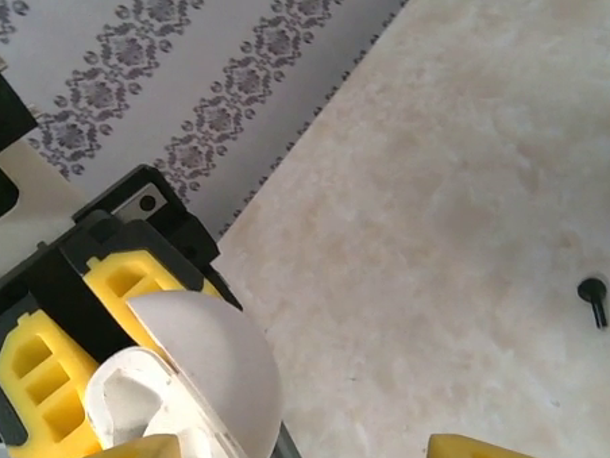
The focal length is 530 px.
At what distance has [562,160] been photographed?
0.397 meters

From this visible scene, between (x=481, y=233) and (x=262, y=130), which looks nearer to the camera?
(x=481, y=233)

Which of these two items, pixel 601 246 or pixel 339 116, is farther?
pixel 339 116

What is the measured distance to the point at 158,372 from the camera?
111 millimetres

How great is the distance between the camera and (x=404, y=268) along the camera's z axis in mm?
453

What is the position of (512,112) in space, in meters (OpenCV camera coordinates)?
(0.174, -0.097, 0.452)

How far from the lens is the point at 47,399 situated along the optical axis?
130 millimetres

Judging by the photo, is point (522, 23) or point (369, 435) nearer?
point (369, 435)

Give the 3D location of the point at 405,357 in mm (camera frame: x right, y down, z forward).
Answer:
(78, 100, 409)

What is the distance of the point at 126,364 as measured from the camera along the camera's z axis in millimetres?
118

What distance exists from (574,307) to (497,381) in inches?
2.73

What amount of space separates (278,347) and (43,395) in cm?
38.7

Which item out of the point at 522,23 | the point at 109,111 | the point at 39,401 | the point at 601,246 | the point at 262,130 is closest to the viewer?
the point at 39,401

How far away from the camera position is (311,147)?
636 mm

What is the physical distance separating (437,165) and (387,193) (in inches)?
2.14

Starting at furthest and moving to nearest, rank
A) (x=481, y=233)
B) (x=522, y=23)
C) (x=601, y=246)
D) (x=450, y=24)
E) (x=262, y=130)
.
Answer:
(x=262, y=130)
(x=450, y=24)
(x=522, y=23)
(x=481, y=233)
(x=601, y=246)

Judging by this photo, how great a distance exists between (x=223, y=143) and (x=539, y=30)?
0.389 m

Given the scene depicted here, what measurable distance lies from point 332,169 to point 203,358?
1.602 feet

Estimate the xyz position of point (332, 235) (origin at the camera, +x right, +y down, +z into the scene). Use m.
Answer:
(0.028, 0.007, 0.535)

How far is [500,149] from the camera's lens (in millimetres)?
443

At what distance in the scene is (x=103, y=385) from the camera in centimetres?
11.6

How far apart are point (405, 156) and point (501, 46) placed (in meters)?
0.130

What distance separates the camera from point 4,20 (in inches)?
21.27
